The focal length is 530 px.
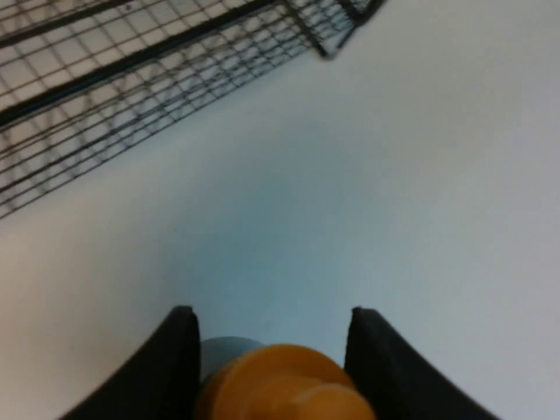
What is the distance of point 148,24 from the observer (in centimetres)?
30.9

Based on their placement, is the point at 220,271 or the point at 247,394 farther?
the point at 220,271

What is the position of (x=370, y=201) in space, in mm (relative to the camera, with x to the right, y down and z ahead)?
(55, -5, 326)

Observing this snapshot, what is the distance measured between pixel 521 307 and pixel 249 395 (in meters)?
0.30

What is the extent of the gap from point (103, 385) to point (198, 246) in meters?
0.19

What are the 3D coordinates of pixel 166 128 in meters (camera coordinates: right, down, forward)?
(-0.063, -0.045, 0.290)

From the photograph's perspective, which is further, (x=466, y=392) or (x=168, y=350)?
(x=466, y=392)

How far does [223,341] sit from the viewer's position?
0.25 m

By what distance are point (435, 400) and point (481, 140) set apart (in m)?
0.34

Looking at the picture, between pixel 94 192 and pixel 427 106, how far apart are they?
0.779ft

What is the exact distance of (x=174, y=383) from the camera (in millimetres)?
87

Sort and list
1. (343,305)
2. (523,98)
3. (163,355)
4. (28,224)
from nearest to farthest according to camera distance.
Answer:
(163,355), (28,224), (343,305), (523,98)

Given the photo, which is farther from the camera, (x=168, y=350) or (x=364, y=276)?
(x=364, y=276)

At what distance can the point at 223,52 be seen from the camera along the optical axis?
32.5cm

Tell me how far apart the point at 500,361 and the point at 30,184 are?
279mm

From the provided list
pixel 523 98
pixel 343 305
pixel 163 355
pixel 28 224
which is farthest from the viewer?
pixel 523 98

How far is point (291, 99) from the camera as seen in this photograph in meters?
0.33

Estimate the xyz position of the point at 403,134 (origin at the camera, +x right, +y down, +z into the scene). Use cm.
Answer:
(8.3, -5.1, 35.8)

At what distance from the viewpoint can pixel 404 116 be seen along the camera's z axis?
36.5cm

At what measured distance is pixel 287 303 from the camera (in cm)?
27.9

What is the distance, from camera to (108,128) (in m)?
0.28

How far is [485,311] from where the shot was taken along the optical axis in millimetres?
328

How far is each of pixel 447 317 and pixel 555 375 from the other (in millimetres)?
82
